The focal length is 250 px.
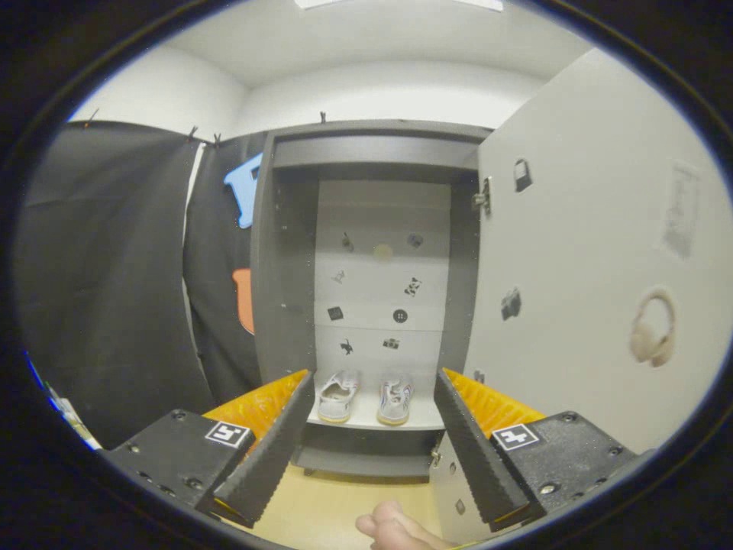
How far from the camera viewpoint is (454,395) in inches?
4.26

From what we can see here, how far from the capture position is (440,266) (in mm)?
615

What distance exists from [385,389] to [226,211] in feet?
3.041

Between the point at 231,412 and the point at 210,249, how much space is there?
983 millimetres

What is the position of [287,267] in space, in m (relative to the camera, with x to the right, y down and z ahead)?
(-0.165, -0.018, 0.496)

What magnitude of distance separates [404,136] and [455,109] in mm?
1049

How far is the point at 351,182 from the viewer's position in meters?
0.627

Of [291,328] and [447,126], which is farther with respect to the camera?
[291,328]

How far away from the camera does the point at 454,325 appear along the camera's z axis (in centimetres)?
52.2

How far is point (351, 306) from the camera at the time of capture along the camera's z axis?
2.093 feet

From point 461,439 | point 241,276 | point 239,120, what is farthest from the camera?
point 239,120

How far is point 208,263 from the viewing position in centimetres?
85.3

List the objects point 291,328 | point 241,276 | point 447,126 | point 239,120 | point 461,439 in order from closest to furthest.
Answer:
point 461,439 < point 447,126 < point 291,328 < point 241,276 < point 239,120

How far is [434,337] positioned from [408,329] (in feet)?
0.248

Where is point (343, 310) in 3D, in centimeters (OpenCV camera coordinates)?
(-6.1, 10.7, 64.0)

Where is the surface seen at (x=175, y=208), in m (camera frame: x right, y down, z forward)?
(-0.784, -0.311, 0.735)

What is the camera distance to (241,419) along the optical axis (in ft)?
0.259

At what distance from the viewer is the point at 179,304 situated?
802 millimetres

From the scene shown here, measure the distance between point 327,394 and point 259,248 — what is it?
0.371 m

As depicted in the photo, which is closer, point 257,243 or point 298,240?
point 257,243

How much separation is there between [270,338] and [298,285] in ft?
0.548

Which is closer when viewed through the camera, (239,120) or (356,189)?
(356,189)

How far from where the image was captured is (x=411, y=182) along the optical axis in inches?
24.12
